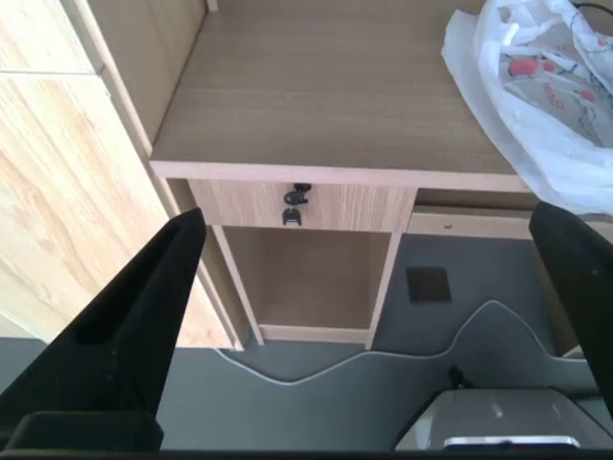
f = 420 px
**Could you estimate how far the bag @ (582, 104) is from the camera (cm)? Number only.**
52.2

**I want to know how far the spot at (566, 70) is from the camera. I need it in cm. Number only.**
54.9

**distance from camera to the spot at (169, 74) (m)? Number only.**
0.518

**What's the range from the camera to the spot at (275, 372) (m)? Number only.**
0.992

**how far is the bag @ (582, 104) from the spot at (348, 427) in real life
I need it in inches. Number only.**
29.9

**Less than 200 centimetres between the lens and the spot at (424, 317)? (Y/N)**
Y

